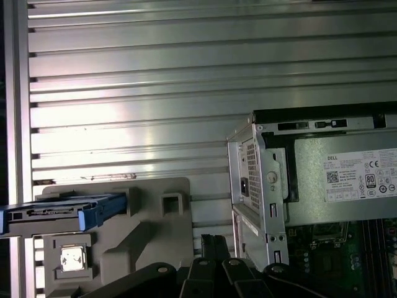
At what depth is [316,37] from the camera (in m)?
0.389

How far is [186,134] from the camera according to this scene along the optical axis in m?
0.375

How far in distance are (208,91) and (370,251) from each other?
0.331 metres

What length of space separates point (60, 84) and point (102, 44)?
0.089 m

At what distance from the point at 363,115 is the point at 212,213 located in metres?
0.235

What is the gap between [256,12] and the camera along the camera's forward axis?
15.34 inches

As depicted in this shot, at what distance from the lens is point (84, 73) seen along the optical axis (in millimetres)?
378

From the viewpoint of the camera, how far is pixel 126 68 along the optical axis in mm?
380

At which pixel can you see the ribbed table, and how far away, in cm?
[155,93], 37.9 cm

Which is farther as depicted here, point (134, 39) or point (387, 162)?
point (134, 39)

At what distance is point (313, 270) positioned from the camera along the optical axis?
345mm

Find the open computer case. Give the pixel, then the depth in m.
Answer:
(322, 118), 0.208 m

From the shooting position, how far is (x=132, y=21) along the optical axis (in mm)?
385

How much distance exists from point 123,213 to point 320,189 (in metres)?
0.236

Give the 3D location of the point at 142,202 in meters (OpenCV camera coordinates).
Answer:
(-0.083, 0.073, 0.361)

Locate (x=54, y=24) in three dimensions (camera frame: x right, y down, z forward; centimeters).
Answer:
(-22.7, -20.1, 38.1)

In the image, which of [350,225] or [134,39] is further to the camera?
[134,39]

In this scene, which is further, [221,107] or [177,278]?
[221,107]

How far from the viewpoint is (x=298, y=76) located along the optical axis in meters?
0.385
